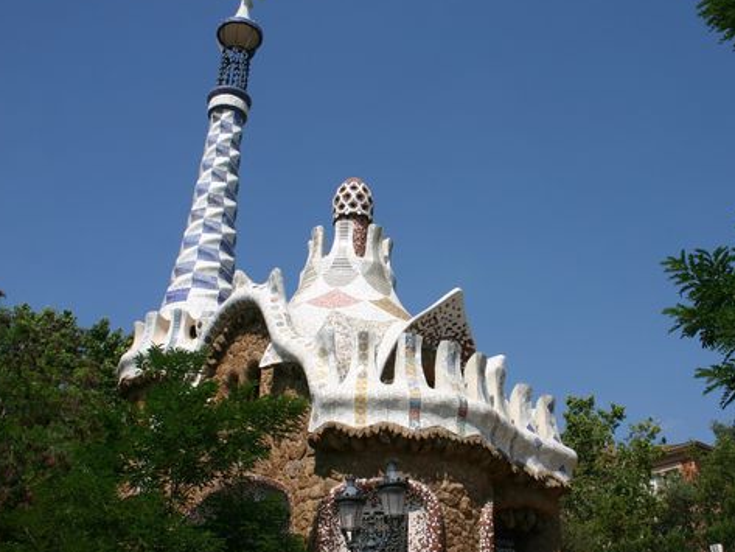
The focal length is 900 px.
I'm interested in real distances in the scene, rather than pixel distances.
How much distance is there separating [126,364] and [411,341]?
187 inches

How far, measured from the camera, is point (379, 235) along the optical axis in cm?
1331

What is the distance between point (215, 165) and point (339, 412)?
8.03 meters

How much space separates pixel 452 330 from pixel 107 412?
16.7ft

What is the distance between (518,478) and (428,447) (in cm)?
201

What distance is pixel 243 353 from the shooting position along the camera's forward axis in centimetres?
1186

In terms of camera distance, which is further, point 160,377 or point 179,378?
point 160,377

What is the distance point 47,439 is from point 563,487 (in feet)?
22.5

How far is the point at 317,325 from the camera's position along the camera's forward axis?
11892mm

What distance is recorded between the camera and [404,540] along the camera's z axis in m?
9.77

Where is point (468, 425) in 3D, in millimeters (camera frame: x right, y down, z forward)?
(1143, 1689, 10178)

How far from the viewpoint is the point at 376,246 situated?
1320cm

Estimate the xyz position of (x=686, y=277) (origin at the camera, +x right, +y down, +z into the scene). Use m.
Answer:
(2.35, 0.01, 6.64)

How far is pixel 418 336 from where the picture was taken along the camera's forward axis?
10.7m

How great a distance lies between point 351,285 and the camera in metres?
12.6

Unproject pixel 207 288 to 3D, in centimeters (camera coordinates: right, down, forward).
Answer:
(-266, 21, 1494)

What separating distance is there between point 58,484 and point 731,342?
6577 mm

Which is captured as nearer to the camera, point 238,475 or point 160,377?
point 238,475

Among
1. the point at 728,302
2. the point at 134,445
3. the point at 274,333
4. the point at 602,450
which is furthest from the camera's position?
the point at 602,450

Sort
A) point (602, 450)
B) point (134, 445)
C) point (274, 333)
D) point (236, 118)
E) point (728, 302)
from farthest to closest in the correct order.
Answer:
point (602, 450), point (236, 118), point (274, 333), point (134, 445), point (728, 302)

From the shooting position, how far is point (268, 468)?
10.7 metres

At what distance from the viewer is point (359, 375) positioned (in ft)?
33.3

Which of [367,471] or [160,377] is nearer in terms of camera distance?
[367,471]
